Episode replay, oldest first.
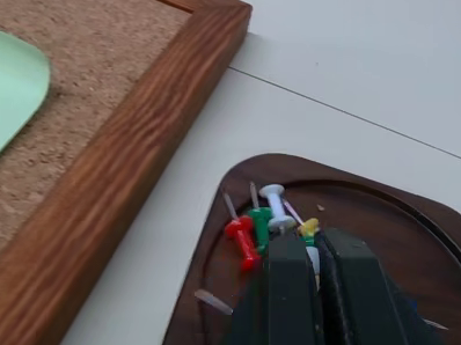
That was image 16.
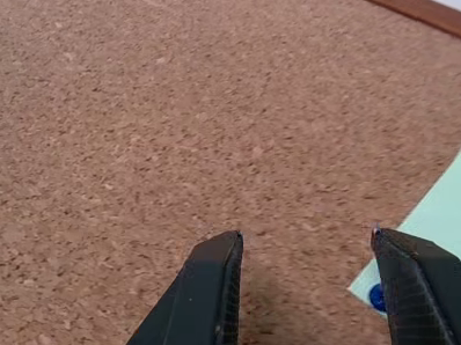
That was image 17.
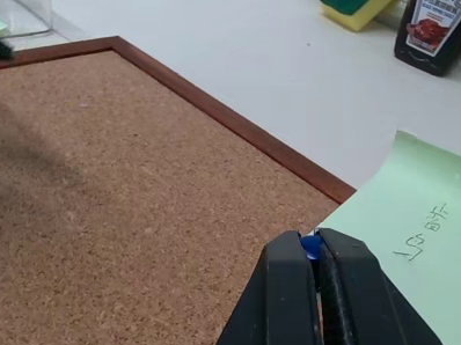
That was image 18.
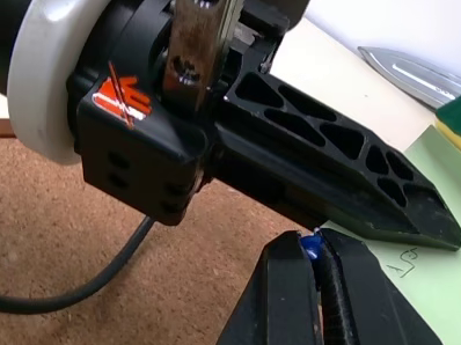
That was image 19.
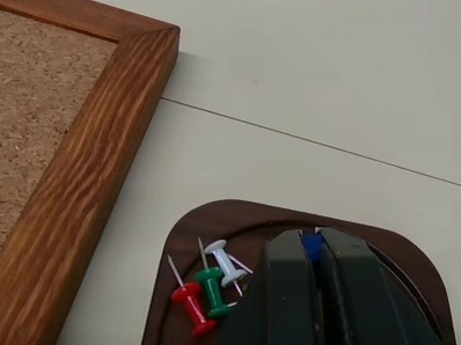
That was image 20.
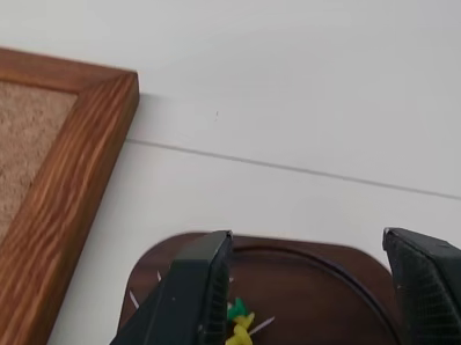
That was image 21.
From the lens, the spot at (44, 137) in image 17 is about 15 centimetres away.
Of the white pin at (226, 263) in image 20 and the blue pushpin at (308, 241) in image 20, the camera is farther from the white pin.
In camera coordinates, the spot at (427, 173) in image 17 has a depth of 14 centimetres.
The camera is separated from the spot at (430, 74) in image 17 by 17 centimetres.
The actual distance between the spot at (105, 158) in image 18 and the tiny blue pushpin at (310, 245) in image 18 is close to 18 centimetres.
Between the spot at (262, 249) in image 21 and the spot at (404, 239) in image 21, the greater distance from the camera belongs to the spot at (262, 249) in image 21.
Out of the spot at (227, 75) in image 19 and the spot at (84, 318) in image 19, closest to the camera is the spot at (227, 75) in image 19.
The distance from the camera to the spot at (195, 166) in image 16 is 15 centimetres.
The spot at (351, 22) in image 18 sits 53 centimetres from the camera.
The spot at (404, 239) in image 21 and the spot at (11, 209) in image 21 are 12 centimetres apart.
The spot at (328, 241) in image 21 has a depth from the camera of 17 centimetres.
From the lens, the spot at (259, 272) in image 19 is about 8 centimetres away.
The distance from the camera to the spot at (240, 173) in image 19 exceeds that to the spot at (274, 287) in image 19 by 5 centimetres.
